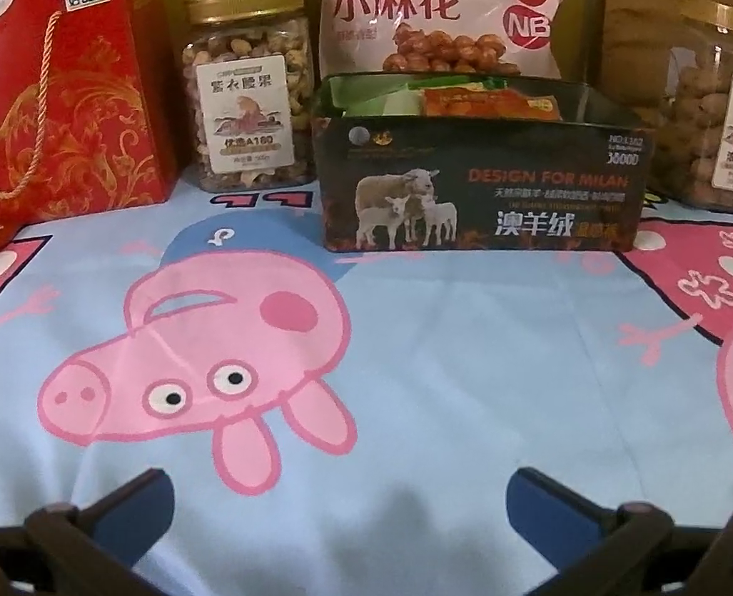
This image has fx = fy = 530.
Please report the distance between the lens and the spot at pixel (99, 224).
approximately 36.3 cm
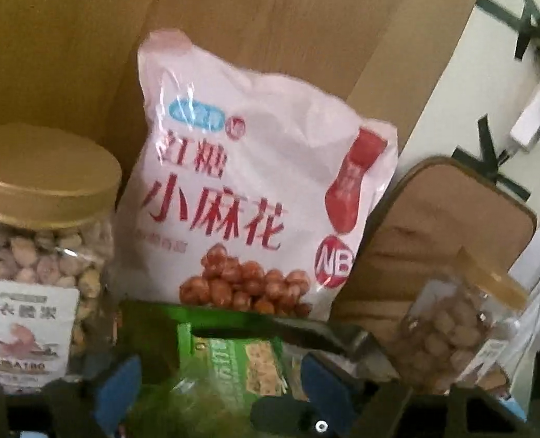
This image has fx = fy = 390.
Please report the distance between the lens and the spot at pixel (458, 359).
approximately 30.9 cm
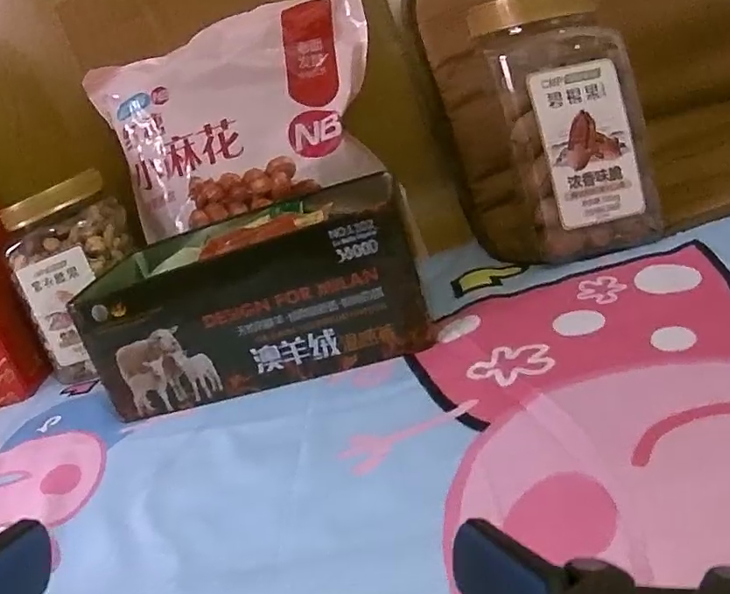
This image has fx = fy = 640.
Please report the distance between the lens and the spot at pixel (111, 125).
approximately 49.9 cm
